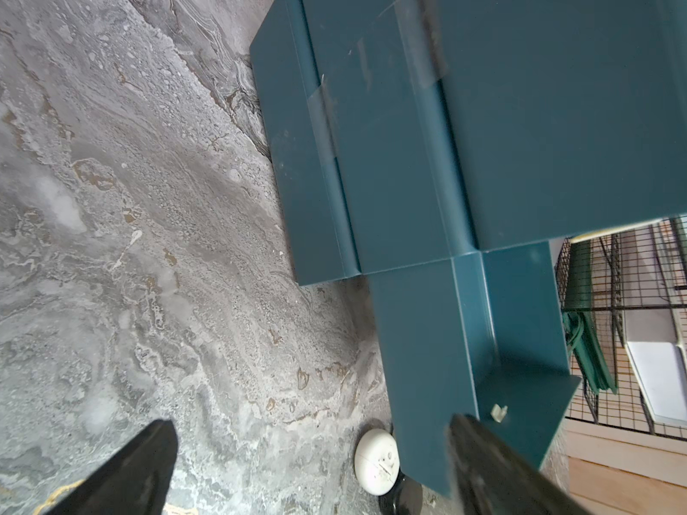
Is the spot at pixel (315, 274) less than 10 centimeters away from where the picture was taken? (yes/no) no
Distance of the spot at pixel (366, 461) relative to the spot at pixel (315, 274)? around 16.2 centimeters
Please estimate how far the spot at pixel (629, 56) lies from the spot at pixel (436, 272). around 9.5 centimeters
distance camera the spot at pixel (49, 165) around 14.8 centimeters
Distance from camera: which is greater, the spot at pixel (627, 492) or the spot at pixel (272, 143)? the spot at pixel (627, 492)
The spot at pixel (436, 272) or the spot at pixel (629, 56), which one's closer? the spot at pixel (629, 56)
